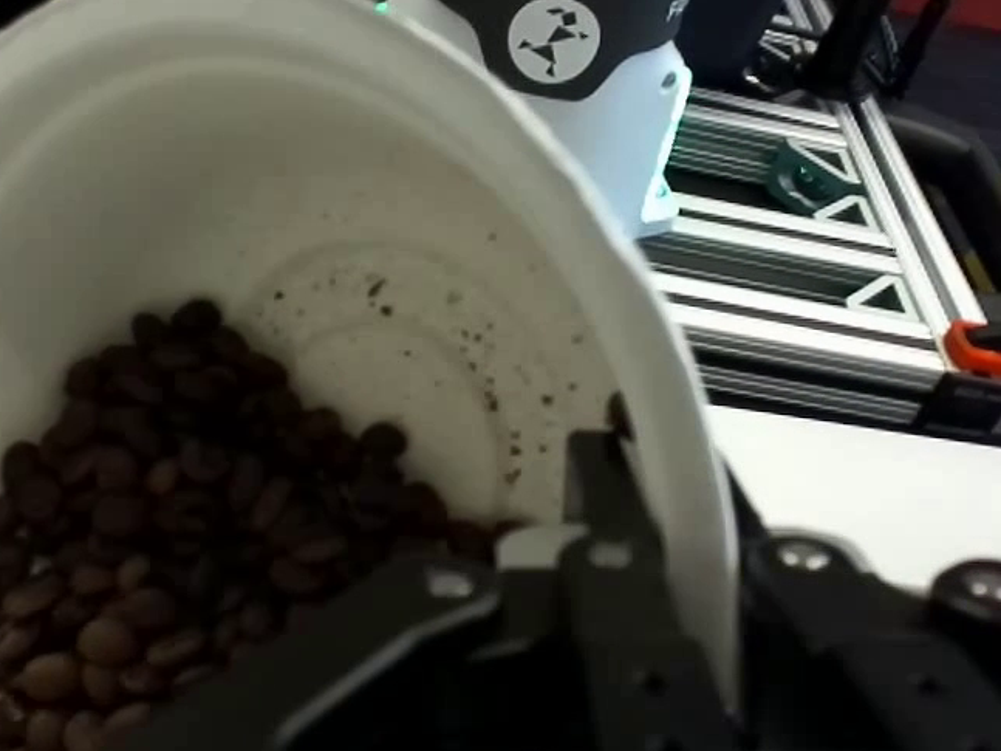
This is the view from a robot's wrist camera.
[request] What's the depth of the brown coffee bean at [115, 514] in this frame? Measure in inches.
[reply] The depth is 7.9 inches.
